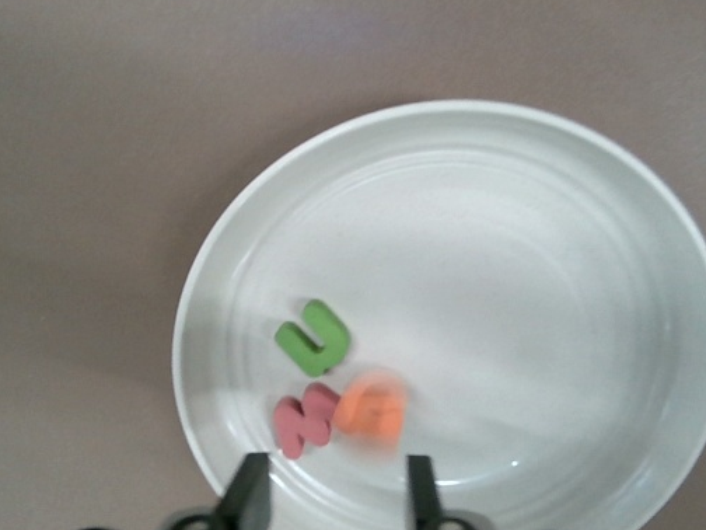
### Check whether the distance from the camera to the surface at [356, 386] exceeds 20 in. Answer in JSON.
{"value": false}

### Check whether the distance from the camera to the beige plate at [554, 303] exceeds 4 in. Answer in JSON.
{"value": true}

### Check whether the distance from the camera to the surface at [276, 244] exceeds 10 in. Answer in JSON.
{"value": false}

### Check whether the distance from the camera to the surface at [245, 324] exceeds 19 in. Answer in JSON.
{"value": false}

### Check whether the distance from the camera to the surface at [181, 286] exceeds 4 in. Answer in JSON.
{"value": true}

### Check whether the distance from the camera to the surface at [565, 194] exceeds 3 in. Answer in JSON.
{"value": true}

